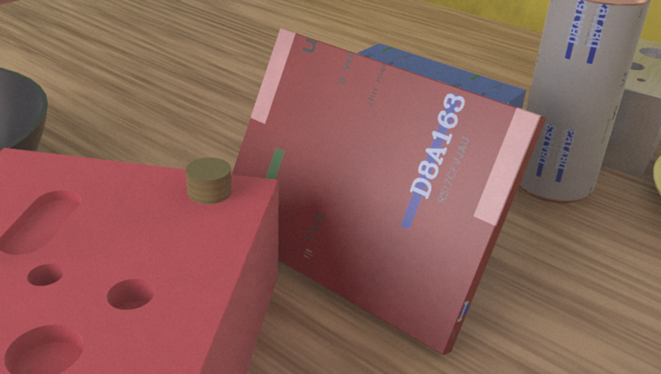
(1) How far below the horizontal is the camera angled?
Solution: 32°
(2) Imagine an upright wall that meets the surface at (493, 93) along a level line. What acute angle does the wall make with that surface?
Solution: 90°
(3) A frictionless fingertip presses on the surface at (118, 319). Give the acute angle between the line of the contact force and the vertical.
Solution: 0°
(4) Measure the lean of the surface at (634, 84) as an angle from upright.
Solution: 89°
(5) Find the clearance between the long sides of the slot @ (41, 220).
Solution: 2.0 cm
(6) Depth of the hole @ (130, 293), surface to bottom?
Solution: 1.1 cm
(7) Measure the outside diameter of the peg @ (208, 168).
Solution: 2.0 cm
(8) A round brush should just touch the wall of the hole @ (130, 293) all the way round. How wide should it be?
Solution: 1.7 cm
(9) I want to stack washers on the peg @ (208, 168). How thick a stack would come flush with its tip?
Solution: 1.3 cm
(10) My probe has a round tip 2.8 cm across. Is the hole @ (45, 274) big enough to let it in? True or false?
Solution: false
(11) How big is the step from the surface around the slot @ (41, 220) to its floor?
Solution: 0.5 cm
